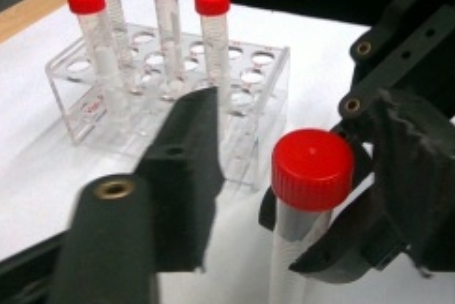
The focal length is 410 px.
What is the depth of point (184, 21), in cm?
48.4
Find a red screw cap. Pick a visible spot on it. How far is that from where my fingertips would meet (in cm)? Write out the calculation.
Where the fingertips would meet: at (294, 134), depth ≈ 11.4 cm
Red screw cap: at (311, 156), depth ≈ 10.3 cm
Forward = object depth − fingertip depth = 10.3 − 11.4 = -1.1 cm
Right of the fingertips ≈ 0.3 cm
Down from the fingertips ≈ 0.5 cm
Total distance = √(forward² + right² + down²) = √((-1.1)² + 0.3² + 0.5²) = 1.2 cm
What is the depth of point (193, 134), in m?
0.082
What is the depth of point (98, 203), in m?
0.066
